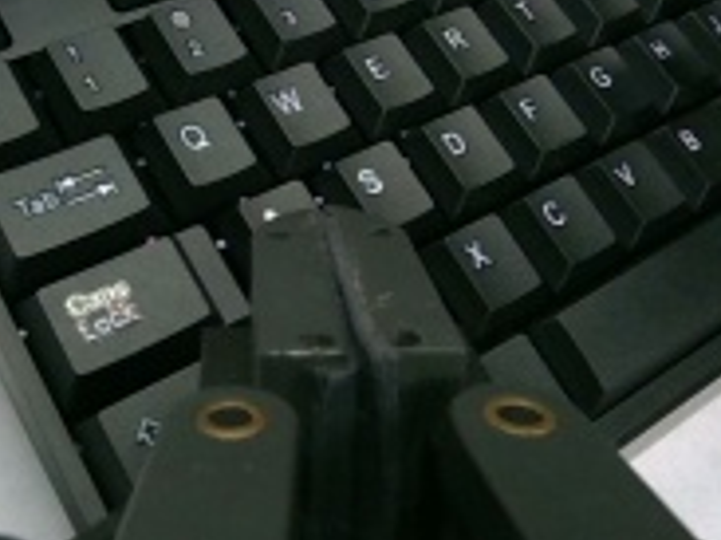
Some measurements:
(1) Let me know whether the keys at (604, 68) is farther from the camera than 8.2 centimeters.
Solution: Yes.
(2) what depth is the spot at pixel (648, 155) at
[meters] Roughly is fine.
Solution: ~0.17 meters.
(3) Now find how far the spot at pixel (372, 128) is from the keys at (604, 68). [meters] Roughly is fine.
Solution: ~0.05 meters.
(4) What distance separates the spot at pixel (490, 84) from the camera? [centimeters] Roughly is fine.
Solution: ~16 centimeters.
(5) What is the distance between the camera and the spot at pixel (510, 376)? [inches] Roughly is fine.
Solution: ~5 inches.
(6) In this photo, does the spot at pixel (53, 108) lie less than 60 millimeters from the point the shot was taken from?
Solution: No.
